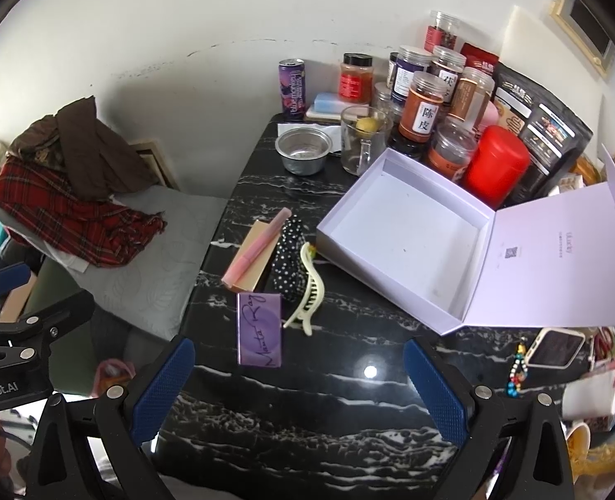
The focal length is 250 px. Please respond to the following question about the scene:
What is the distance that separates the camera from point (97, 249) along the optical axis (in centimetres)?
59.0

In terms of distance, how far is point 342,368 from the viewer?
11.32 inches

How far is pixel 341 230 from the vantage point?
0.382 meters

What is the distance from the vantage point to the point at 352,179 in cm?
44.4

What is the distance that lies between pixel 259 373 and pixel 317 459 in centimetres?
13.5

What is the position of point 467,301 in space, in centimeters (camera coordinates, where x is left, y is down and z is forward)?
(-20.6, 6.4, 27.6)

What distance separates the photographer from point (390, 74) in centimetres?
40.7

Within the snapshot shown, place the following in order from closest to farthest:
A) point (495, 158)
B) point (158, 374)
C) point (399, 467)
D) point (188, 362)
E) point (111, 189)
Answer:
1. point (158, 374)
2. point (188, 362)
3. point (399, 467)
4. point (495, 158)
5. point (111, 189)

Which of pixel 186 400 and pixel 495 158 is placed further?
pixel 495 158

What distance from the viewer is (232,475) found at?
212mm

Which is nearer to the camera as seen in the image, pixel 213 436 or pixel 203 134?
pixel 213 436

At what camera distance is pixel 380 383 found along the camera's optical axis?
0.906 ft

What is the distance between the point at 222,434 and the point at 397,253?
34.8 cm

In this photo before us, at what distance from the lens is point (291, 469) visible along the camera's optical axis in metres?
0.220

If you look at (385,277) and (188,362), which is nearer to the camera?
(188,362)

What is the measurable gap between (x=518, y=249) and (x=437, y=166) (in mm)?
214

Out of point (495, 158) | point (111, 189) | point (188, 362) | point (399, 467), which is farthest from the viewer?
point (111, 189)

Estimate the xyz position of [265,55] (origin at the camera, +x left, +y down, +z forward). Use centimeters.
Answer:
(9.0, -44.1, 44.7)

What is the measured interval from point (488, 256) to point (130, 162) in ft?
3.184

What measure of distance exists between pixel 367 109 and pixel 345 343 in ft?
1.300

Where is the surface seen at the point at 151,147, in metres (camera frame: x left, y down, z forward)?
(0.542, -0.366, 0.717)

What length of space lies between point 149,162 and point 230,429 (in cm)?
88.1

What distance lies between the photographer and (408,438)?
0.236 meters
